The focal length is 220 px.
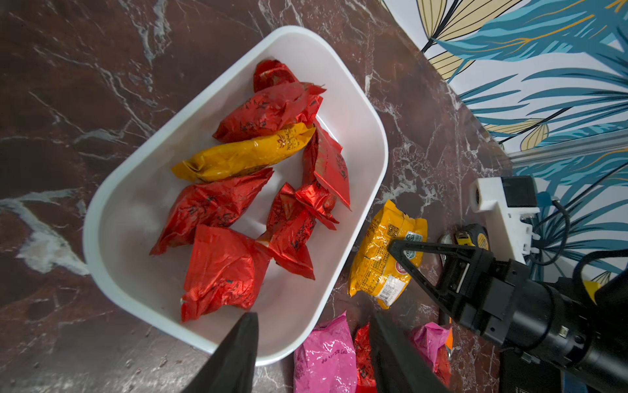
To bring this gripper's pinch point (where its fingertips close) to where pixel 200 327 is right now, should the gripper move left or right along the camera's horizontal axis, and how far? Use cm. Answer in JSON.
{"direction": "left", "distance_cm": 7.2}

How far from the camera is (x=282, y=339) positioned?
0.554 feet

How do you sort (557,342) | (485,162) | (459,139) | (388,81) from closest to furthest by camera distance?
1. (557,342)
2. (388,81)
3. (459,139)
4. (485,162)

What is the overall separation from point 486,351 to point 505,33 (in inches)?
24.02

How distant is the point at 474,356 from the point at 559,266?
0.390 meters

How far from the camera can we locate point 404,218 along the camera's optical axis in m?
0.252

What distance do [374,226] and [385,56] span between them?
0.288 meters

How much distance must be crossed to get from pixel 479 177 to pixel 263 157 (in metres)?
0.589

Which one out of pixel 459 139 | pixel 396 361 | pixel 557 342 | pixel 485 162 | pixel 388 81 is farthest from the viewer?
pixel 485 162

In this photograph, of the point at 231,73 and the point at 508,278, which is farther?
the point at 508,278

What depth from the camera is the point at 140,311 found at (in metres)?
0.117

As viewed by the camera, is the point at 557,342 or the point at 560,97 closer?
the point at 557,342

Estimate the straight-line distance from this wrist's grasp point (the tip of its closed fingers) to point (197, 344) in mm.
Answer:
84

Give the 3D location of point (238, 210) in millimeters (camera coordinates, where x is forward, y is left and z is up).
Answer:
(165, 56, -10)

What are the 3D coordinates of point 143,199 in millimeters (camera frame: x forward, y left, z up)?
(175, 135, -3)

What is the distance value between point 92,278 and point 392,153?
0.371 metres

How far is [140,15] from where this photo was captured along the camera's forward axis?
185mm

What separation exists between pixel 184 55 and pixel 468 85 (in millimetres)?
613

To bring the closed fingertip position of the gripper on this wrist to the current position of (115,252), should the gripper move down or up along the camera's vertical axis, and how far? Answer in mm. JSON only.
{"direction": "up", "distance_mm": 22}

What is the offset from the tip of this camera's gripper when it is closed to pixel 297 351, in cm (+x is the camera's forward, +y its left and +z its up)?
(11.1, 1.5, -8.6)

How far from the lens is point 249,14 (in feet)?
0.792

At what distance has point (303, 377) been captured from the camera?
20.5cm

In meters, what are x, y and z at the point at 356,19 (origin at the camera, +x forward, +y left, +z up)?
(0.342, -0.068, 0.256)

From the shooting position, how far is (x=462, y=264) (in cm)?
20.9

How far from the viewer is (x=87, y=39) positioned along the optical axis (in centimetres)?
16.5

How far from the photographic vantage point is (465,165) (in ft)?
1.673

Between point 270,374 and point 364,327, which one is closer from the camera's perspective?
point 270,374
